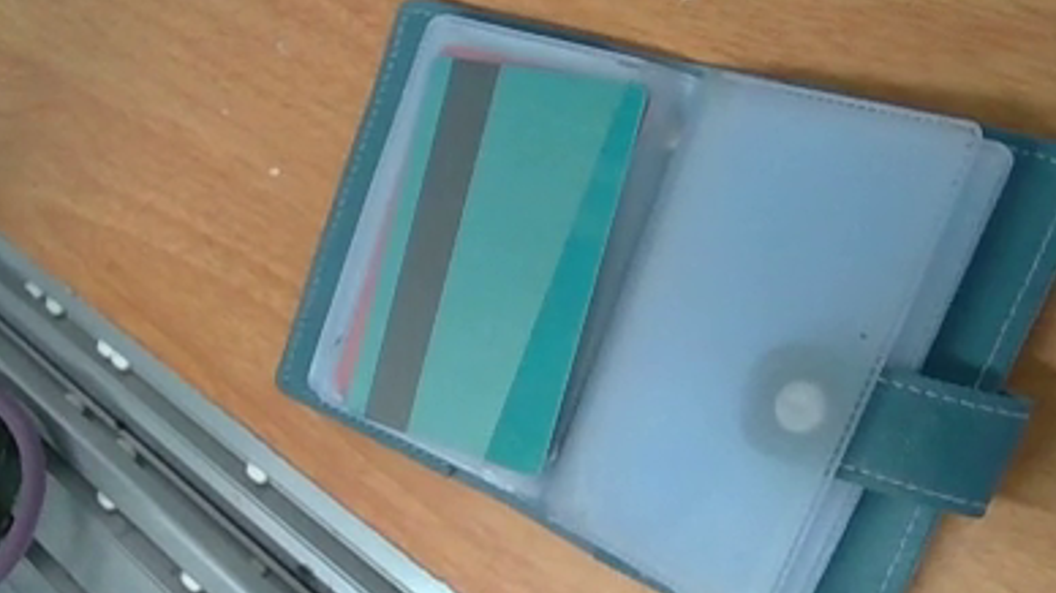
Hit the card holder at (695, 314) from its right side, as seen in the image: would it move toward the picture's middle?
Yes.
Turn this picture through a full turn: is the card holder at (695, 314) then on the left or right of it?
Right.
